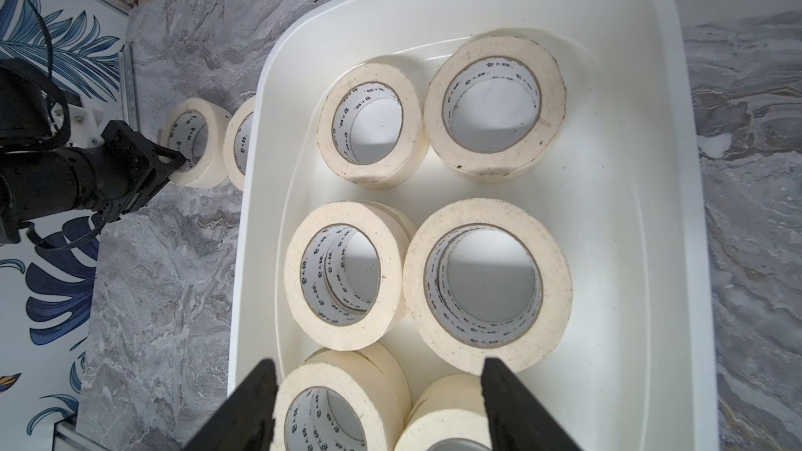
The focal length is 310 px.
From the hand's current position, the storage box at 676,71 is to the right.
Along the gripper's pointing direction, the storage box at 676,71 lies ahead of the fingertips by 5.1 inches.
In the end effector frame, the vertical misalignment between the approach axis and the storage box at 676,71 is 2.7 inches up.
